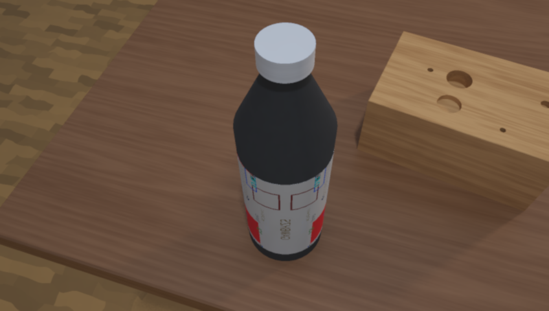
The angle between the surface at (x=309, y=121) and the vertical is 25°.
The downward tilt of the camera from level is 55°.
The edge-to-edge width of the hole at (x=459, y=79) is 2.2 cm.
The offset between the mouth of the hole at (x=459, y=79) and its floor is 1.4 cm.
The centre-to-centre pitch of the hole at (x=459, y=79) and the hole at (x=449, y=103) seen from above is 3.2 cm.
